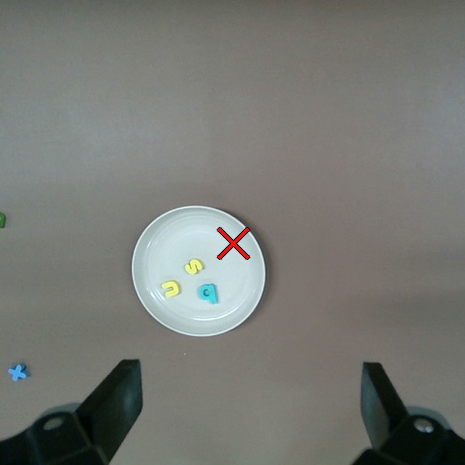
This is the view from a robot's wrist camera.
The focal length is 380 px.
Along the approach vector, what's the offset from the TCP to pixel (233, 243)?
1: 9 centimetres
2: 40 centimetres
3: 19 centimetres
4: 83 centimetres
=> 2
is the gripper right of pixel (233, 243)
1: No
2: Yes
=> 2
